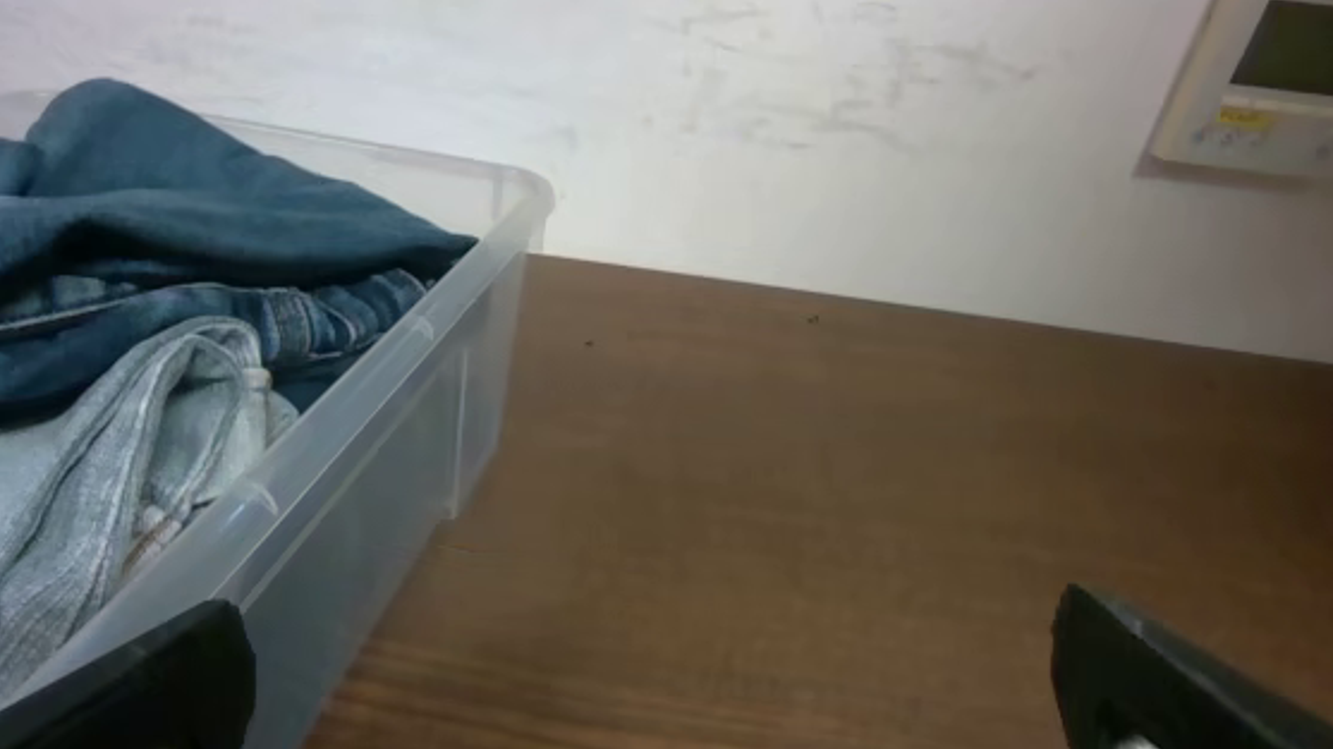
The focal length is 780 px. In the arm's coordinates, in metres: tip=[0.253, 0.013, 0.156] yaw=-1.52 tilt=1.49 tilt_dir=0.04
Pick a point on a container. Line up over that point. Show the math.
Container: at (326, 496)
Going straight down, the gripper lands: below the image
Error right in the image ≈ -0.065 m
Error up in the image ≈ 0.076 m
Image right, in the arm's axes = (cos(yaw), sin(yaw)) = (cos(-1.52), sin(-1.52)) = (0.051, -0.999)
Image up, in the arm's axes = (-sin(yaw), cos(yaw)) = (0.999, 0.051)
Move = error right × image right + error up × image up = -0.065 × (0.051, -0.999) + 0.076 × (0.999, 0.051) = (0.073, 0.069) m
Target = tip + move = (0.253, 0.013) + (0.073, 0.069) = (0.326, 0.082) m
Length of the move = √(0.073² + 0.069²) = 0.100 m
Lined up before the move (within 0.02 m)? 0.100 ≥ 0.02, so no
